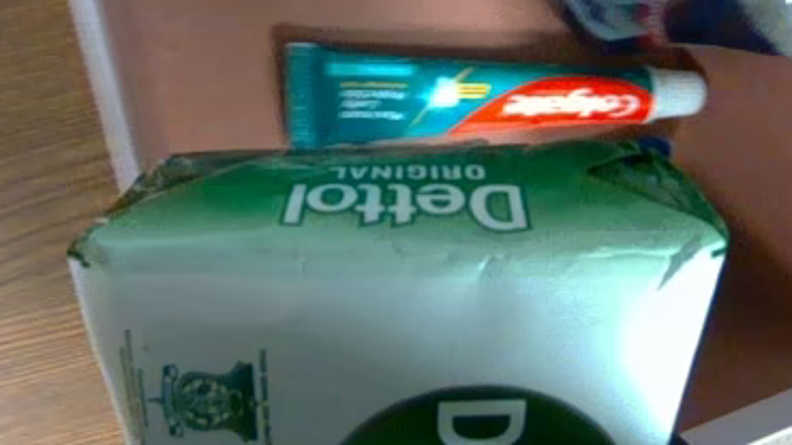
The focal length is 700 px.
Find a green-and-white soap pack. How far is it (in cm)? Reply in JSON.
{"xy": [397, 324], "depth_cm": 5.9}
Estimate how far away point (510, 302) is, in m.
0.06
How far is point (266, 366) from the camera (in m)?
0.06
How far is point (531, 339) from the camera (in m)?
0.06
